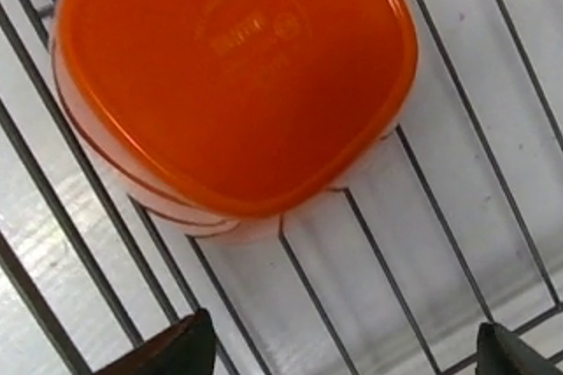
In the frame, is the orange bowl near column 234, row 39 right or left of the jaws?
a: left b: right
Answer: a
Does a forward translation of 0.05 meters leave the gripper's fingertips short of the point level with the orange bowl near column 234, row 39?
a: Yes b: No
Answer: a
